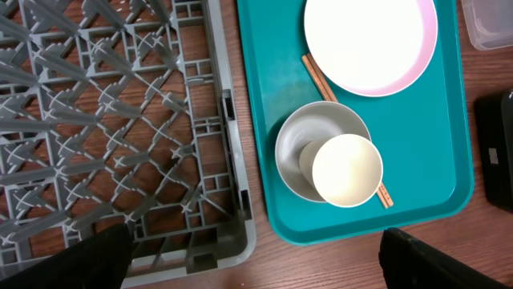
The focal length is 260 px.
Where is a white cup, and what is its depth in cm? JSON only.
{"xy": [341, 161], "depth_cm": 26.8}
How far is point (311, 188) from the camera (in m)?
0.33
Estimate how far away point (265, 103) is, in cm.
34.4
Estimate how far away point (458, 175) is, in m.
0.38
